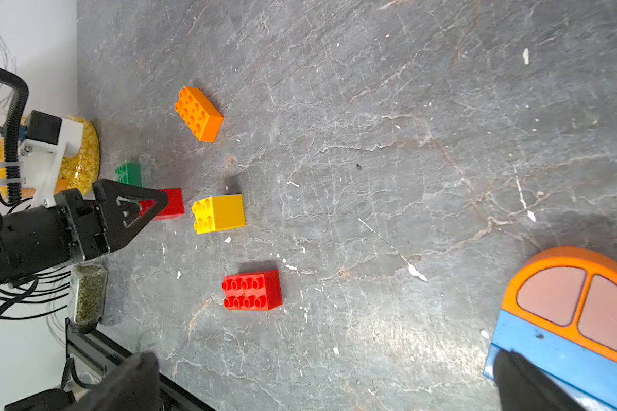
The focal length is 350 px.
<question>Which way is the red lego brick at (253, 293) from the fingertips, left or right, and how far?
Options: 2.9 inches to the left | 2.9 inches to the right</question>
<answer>2.9 inches to the left</answer>
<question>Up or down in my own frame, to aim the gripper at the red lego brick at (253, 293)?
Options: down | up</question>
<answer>down</answer>
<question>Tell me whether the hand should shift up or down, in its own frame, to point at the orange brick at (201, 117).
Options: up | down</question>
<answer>down</answer>
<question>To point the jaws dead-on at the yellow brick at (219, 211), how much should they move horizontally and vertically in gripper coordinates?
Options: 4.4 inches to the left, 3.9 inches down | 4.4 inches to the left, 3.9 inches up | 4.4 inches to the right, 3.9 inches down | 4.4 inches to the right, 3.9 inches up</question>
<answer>4.4 inches to the left, 3.9 inches down</answer>
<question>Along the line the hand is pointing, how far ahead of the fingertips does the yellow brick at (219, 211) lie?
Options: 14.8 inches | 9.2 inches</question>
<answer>9.2 inches</answer>
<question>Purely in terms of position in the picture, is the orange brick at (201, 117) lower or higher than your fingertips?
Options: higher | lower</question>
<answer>higher</answer>
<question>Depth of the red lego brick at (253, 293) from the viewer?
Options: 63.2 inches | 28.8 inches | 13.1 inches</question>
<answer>13.1 inches</answer>
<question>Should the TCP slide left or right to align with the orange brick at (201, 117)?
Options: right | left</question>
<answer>left</answer>
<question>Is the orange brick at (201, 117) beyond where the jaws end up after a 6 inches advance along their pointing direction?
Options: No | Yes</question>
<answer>Yes</answer>
